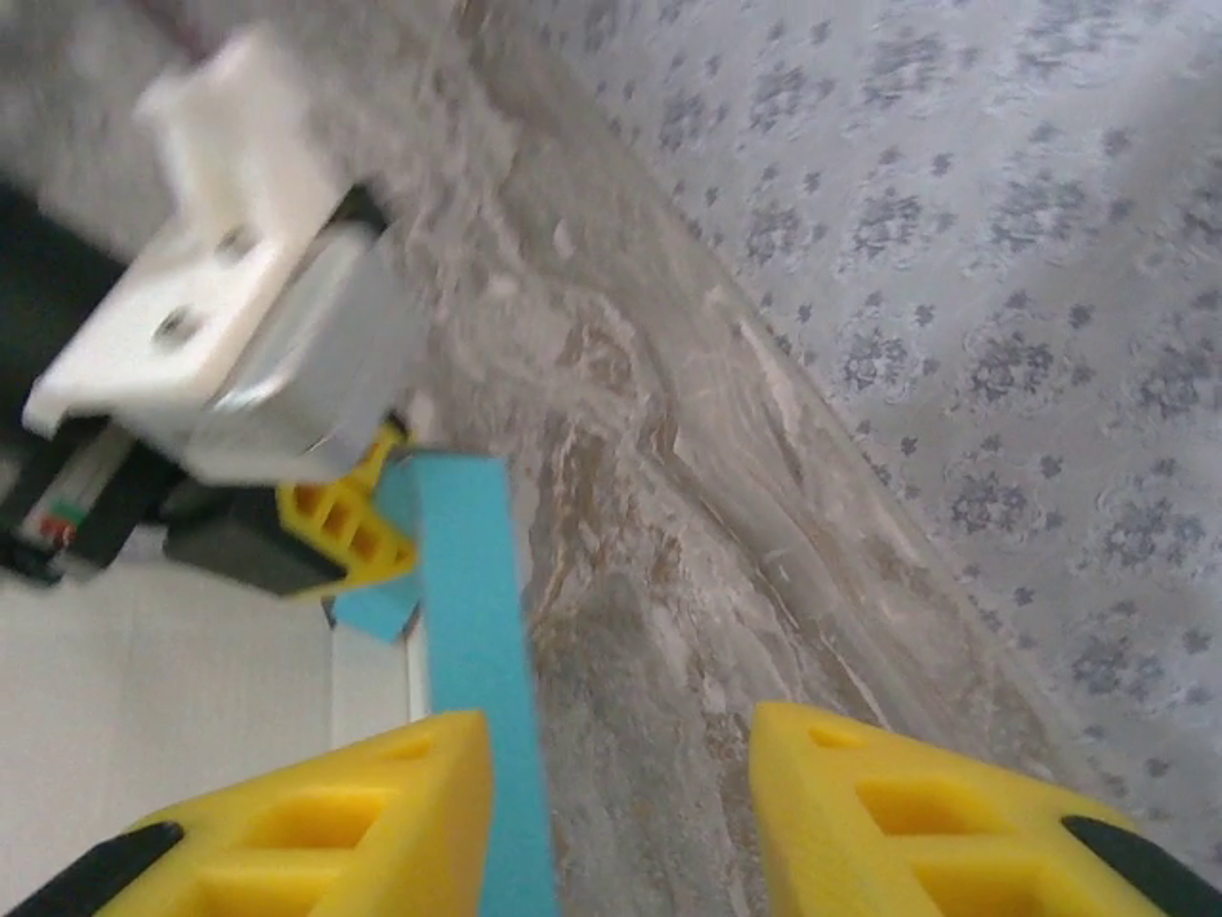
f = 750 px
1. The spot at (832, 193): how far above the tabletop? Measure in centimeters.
8.6 cm.
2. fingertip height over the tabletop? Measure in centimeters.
20.4 cm.
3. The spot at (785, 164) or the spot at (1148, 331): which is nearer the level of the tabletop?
The spot at (785, 164).
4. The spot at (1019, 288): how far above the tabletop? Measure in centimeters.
13.1 cm.
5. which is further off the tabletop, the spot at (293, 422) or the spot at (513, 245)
The spot at (293, 422).
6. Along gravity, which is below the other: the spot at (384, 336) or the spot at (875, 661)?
The spot at (875, 661).
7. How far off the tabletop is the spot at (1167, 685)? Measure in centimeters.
5.2 cm.
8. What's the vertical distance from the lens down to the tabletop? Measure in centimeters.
29.1 cm.
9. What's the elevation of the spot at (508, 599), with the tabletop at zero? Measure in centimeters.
13.7 cm.
